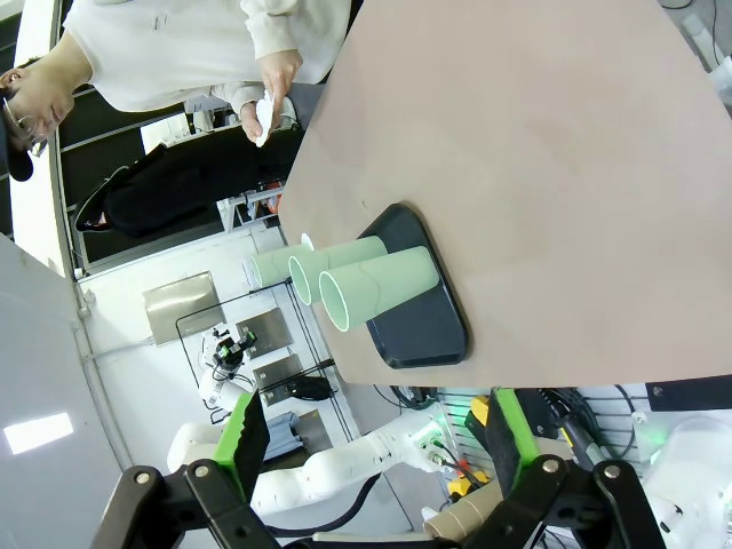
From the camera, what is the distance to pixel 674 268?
28.1 cm

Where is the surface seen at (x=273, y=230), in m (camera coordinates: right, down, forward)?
(-1.059, -0.622, 4.628)

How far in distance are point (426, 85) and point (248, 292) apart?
4105 millimetres

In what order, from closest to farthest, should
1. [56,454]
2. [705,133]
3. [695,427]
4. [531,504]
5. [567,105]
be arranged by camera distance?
[531,504] → [705,133] → [567,105] → [695,427] → [56,454]

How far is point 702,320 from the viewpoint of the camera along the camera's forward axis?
0.873 ft

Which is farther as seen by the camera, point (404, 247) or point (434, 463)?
point (434, 463)

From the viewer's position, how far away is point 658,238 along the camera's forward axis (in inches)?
11.35

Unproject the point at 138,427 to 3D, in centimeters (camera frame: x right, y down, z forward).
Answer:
(-232.2, 144.6, 362.3)

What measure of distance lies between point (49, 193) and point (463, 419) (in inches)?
173.83

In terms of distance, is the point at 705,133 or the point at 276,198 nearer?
the point at 705,133

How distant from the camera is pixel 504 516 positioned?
0.081 meters

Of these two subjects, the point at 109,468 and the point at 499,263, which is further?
the point at 109,468

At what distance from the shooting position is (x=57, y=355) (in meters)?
2.757

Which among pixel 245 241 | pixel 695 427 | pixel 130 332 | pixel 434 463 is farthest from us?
pixel 245 241

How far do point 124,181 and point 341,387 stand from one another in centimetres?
313.6

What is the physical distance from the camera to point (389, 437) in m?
1.042

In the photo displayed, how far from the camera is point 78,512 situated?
2.046 m

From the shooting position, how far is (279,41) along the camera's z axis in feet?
2.108

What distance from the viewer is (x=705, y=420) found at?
1.260ft

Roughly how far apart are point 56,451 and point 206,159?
225.5 centimetres

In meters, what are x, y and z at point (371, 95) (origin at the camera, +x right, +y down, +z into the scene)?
(0.006, -0.293, 0.598)

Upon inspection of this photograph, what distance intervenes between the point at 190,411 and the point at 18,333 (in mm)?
2047

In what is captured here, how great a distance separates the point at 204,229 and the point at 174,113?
1464 millimetres
